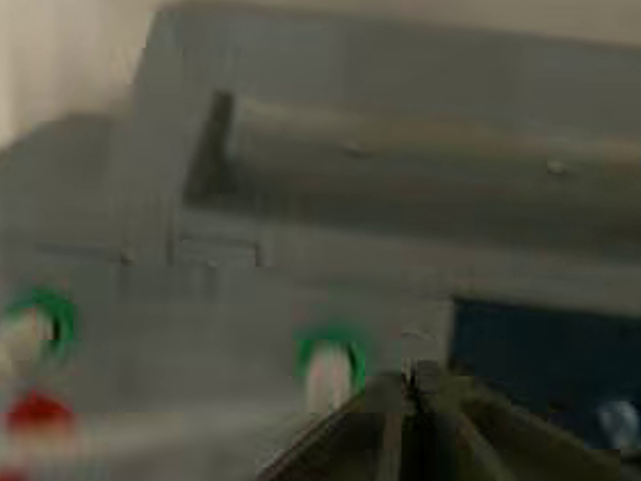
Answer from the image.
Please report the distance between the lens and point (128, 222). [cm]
Somewhere near 18.4 centimetres.
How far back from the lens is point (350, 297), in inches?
7.2 inches from the camera.
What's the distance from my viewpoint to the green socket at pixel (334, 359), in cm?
18.1 centimetres, roughly.
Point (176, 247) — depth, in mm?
It's about 184 millimetres away.
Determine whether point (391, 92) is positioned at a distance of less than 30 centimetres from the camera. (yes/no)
Yes.
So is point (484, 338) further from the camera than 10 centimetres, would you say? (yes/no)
Yes.
